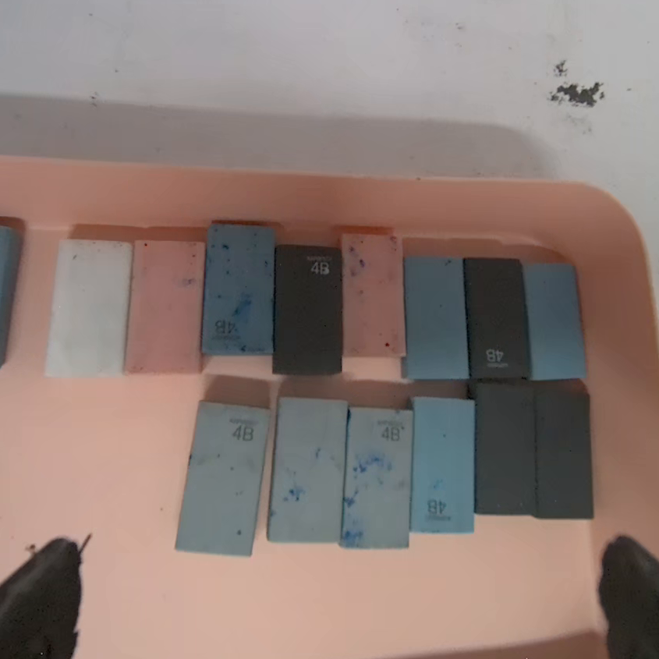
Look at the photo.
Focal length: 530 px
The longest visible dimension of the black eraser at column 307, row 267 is 4.4cm.
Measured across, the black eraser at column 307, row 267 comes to 2.5cm.
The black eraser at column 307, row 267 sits 19.7cm from the camera.
